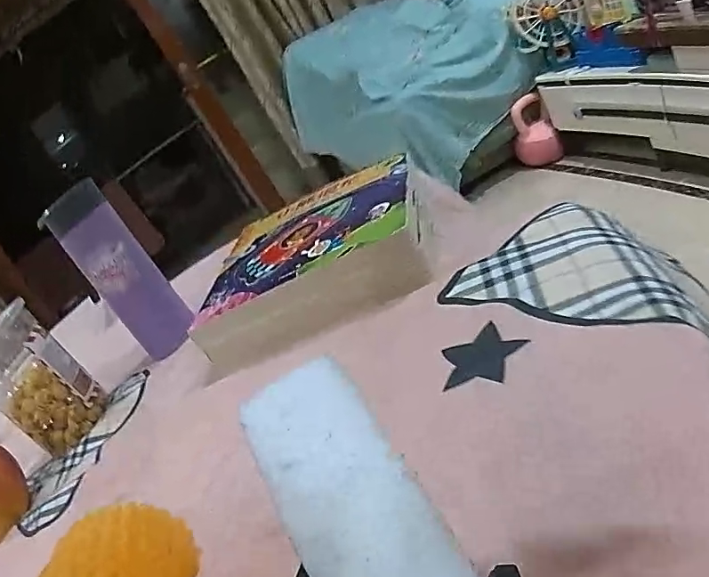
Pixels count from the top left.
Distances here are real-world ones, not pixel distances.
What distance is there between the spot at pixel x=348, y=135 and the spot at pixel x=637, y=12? Roughly 47.0 inches.
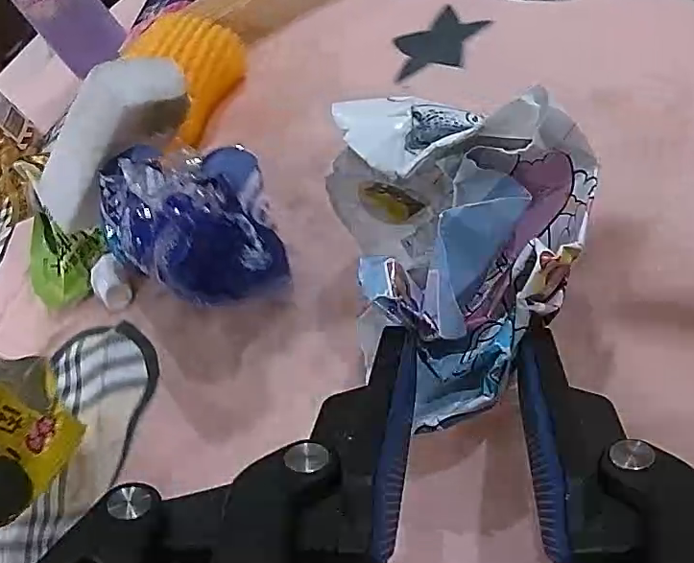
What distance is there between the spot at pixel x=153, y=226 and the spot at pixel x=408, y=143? Roughly 3.9 inches.
